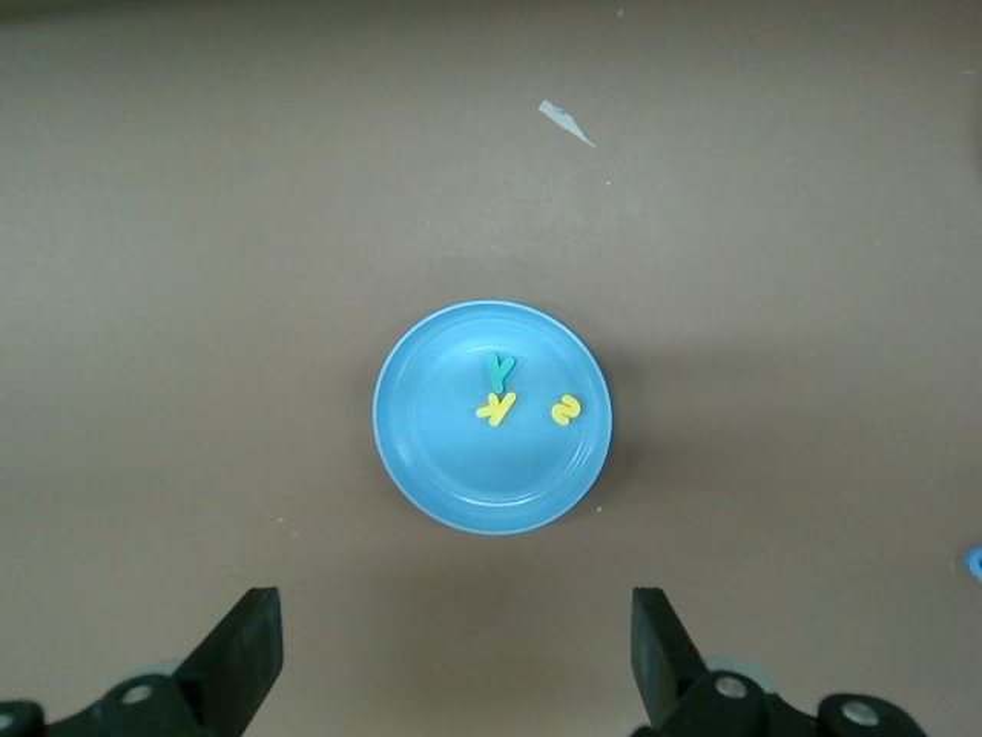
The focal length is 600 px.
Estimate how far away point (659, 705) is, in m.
0.122
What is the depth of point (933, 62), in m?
0.433
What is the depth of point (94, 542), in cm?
57.4
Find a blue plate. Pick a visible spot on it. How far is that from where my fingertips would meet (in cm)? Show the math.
Where the fingertips would meet: pixel (458, 600), depth ≈ 16.4 cm
Blue plate: pixel (507, 476), depth ≈ 50.7 cm
Forward = object depth − fingertip depth = 50.7 − 16.4 = 34.3 cm
Right of the fingertips ≈ 2.0 cm
Down from the fingertips ≈ 2.4 cm
Straight-line distance = √(forward² + right² + down²) = √(34.3² + 2.0² + 2.4²) = 34.4 cm
